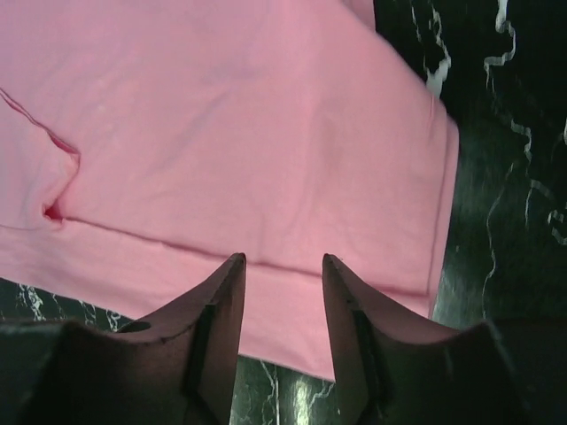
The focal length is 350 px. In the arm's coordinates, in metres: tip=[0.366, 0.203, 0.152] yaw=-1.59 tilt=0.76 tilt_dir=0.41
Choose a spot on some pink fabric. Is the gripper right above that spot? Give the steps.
Pink fabric: pixel (230, 133)
Where the gripper would land: (350, 209)
Gap right in the picture ≈ -0.103 m
Gap up in the picture ≈ 0.062 m
Picture right, in the arm's axes = (cos(yaw), sin(yaw)) = (cos(-1.59), sin(-1.59)) = (-0.019, -1.000)
Picture up, in the arm's axes = (-sin(yaw), cos(yaw)) = (1.000, -0.019)
Move = gap right × picture right + gap up × picture up = -0.103 × (-0.019, -1.000) + 0.062 × (1.000, -0.019) = (0.064, 0.102) m
New position = tip + move = (0.366, 0.203) + (0.064, 0.102) = (0.430, 0.305) m
Length of the move = √(0.064² + 0.102²) = 0.120 m
Lined up (within 0.02 m)? 0.120 ≥ 0.02, so no
